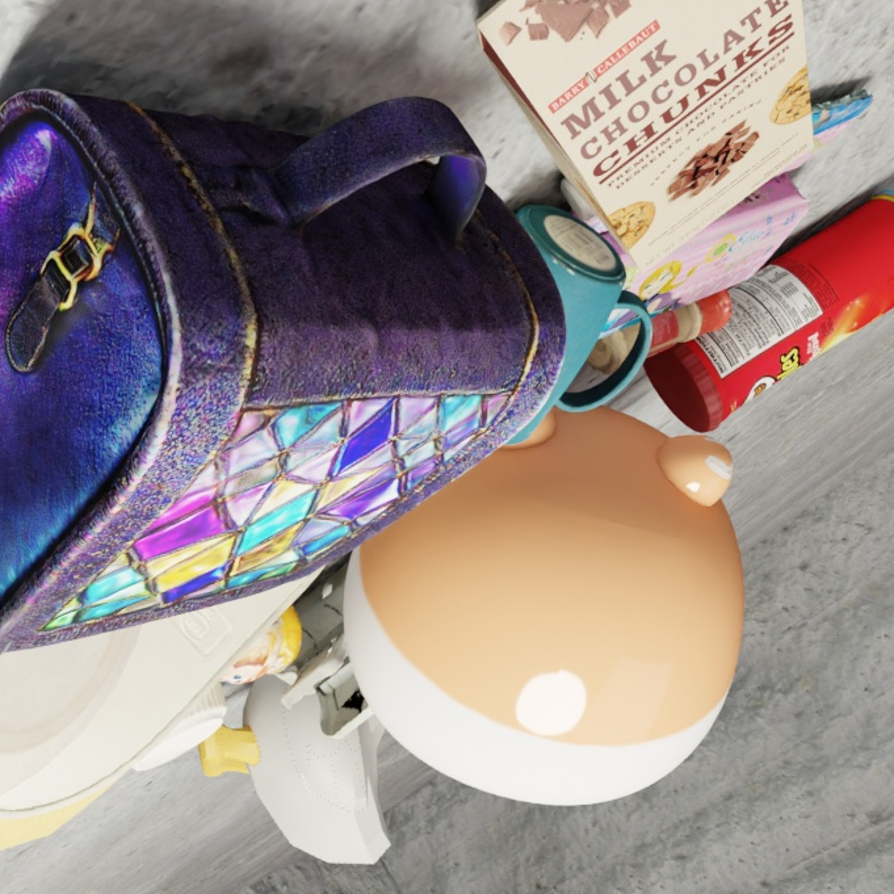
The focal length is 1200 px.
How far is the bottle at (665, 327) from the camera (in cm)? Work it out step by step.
Edges: (587, 363), (731, 304)
Actual size ≈ 10.5 cm
Size in pixels = √((731 − 587)² + (363 − 304)²) = 156 px
Depth = focal length × actual size / size in pixels = 1200 × 10.5 / 156 = 80.8 cm
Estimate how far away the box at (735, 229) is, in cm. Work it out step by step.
Edges: (562, 193), (872, 99)
Actual size ≈ 19.0 cm
Size in pixels = √((872 − 562)² + (193 − 99)²) = 324 px
Depth = focal length × actual size / size in pixels = 1200 × 19.0 / 324 = 70.4 cm
